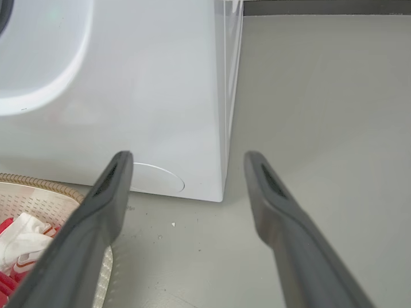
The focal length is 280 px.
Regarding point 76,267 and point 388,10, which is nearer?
point 76,267

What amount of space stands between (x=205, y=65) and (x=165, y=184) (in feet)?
0.83

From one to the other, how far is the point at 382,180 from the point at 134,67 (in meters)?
0.47

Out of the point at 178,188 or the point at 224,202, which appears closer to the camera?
the point at 178,188

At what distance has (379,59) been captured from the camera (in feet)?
2.16

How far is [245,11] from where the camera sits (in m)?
0.79

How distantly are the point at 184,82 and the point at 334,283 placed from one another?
0.21 meters

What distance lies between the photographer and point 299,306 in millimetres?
68

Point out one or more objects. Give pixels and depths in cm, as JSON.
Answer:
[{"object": "dark skirting", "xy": [379, 7], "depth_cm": 72.3}]

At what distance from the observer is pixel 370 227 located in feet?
1.52

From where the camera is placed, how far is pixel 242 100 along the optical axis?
0.63 metres

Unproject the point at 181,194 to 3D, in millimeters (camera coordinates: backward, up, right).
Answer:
(-463, -65, -40)

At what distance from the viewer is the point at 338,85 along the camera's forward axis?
24.71 inches

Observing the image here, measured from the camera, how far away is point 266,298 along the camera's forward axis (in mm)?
420

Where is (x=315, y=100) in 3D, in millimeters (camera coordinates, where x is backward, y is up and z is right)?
(-612, 115, 231)

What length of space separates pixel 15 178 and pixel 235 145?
14.96 inches

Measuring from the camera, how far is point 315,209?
48.7 cm

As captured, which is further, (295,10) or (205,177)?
(295,10)
